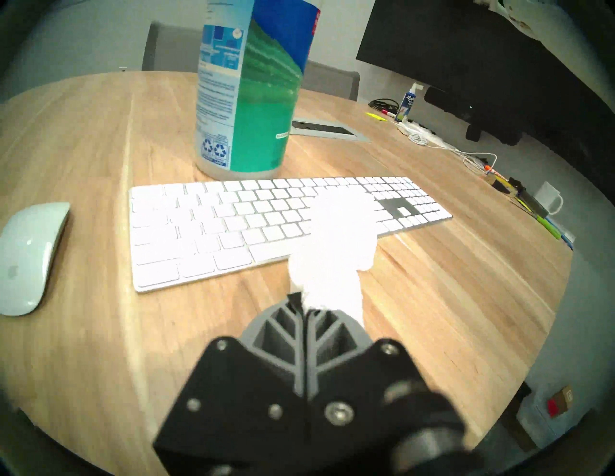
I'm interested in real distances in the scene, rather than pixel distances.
(1) For the log: distance between pixel (216, 120) and pixel (531, 176)?
Solution: Around 1184 mm.
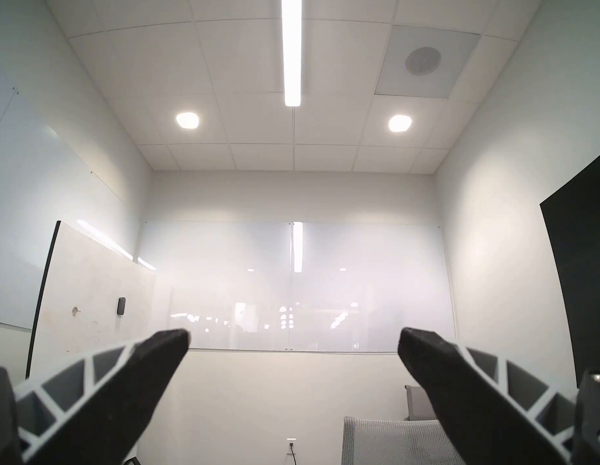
(2) For the log: distance between pixel (295, 147) and pixel (158, 209)?
Solution: Around 1554 mm.
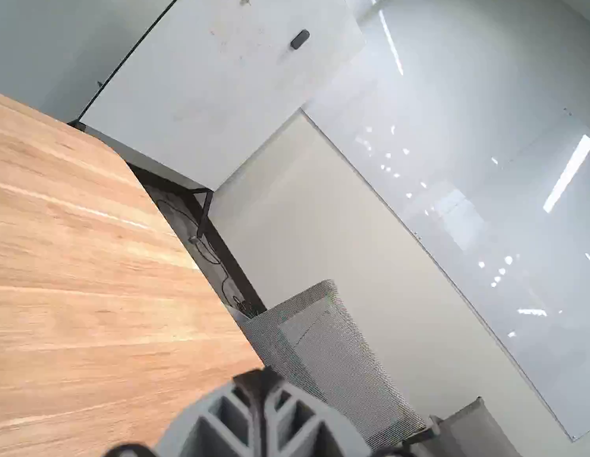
(3) For the log: distance between pixel (26, 111) and pixel (371, 124)?
Solution: Around 2369 mm.
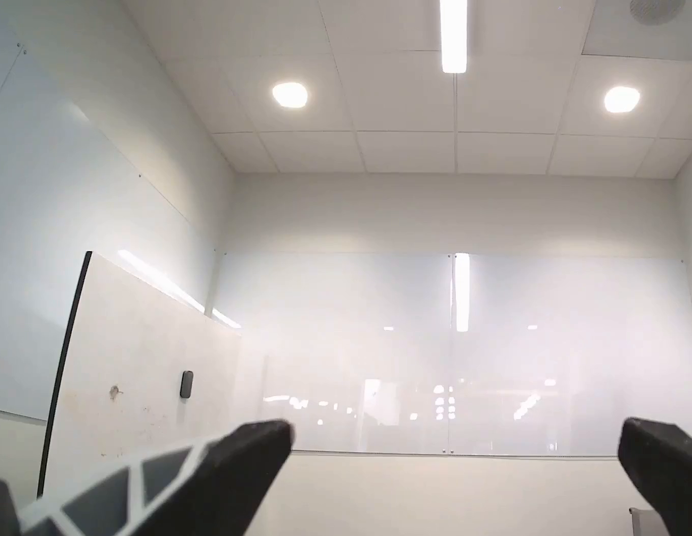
(4) For the log: distance between pixel (447, 16) and pixel (11, 54)?
Solution: Around 1691 mm.
